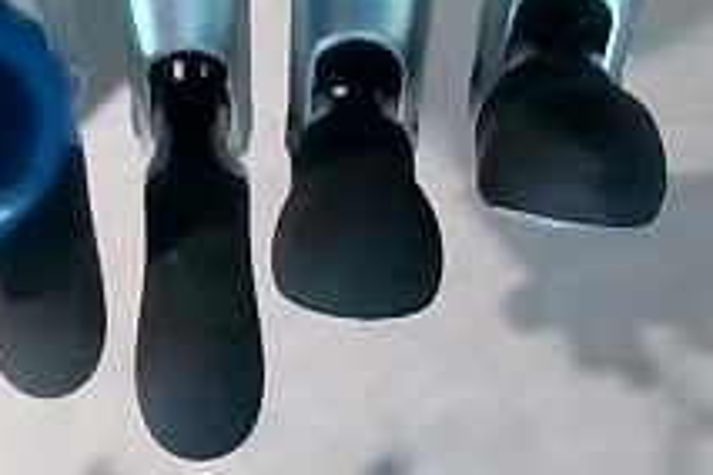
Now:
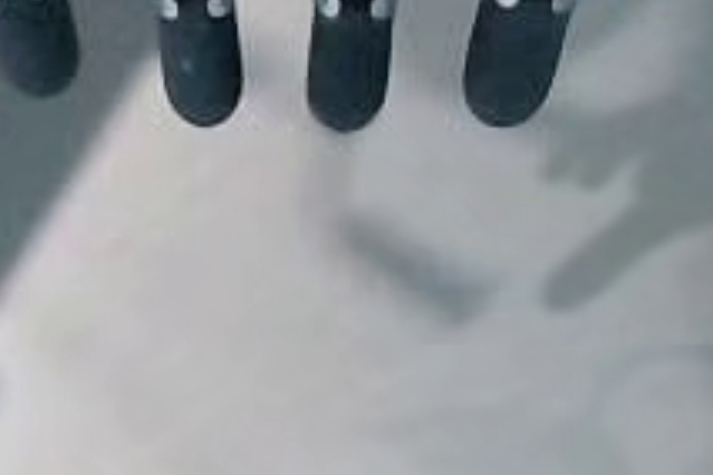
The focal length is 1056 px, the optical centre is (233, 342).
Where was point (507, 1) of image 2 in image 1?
on the gripper
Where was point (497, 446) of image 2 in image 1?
out of view
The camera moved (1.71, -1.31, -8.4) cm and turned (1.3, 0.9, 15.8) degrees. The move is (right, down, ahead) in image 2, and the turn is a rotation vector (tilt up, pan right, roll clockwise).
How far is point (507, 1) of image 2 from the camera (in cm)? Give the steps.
Same point in image 1: it moves with the camera, so can't triangulate
Depth by eye ≈ 14.7 cm
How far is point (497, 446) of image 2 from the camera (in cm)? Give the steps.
Same point in image 1: out of view, so can't triangulate
Depth by eye ≈ 45.9 cm
